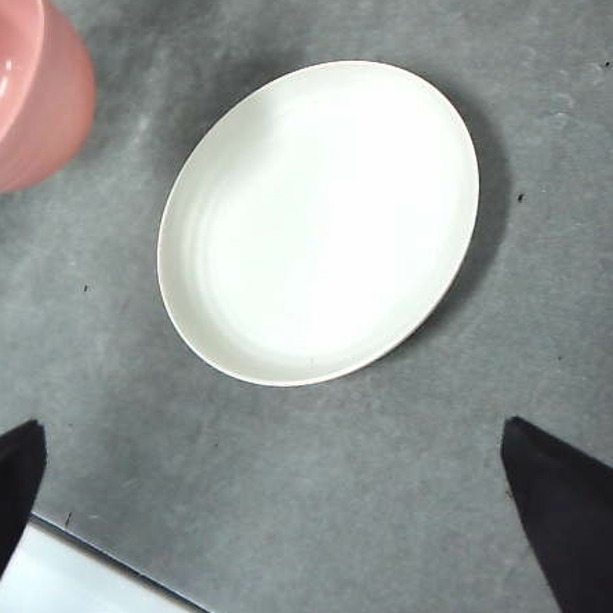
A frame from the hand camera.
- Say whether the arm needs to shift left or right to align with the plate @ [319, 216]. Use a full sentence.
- To grasp the plate @ [319, 216], the jaws have to slide right.
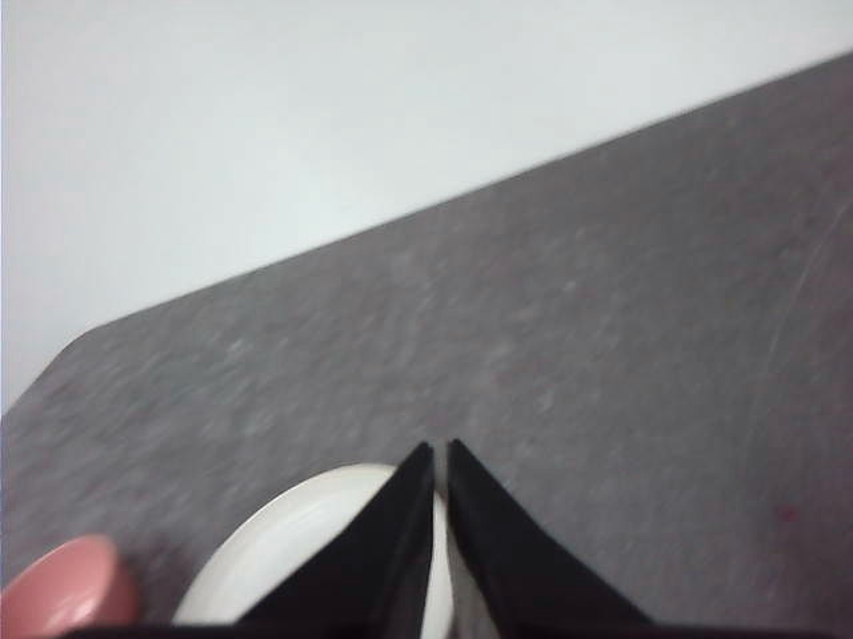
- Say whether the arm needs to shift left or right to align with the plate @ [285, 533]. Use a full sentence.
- To grasp the plate @ [285, 533], the jaws have to slide left.
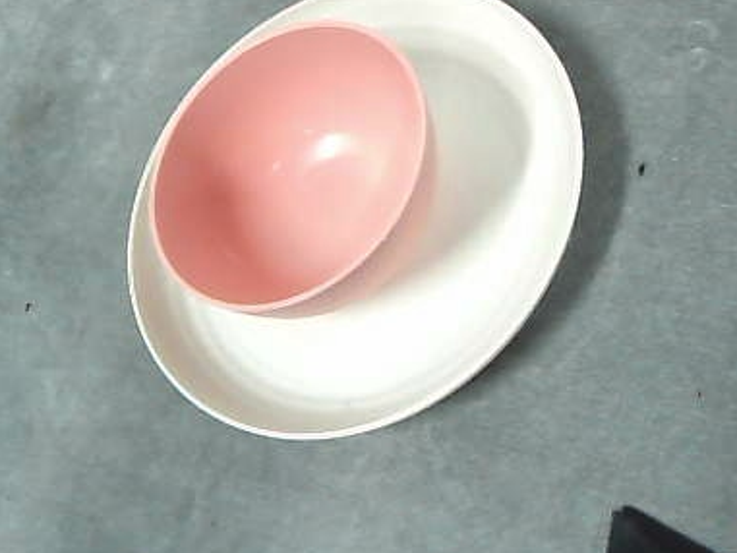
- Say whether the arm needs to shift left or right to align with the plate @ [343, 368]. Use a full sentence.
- To grasp the plate @ [343, 368], the jaws have to slide right.
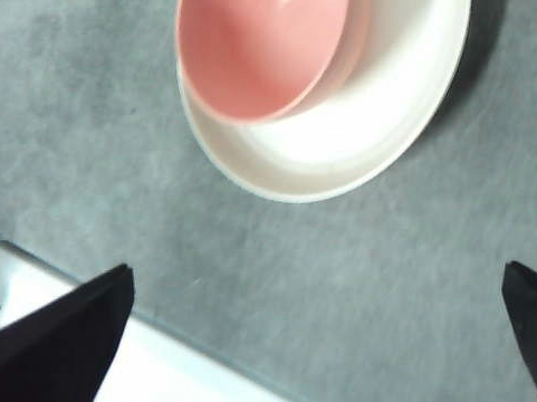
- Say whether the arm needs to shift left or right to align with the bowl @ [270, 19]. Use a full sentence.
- To grasp the bowl @ [270, 19], the jaws have to slide left.
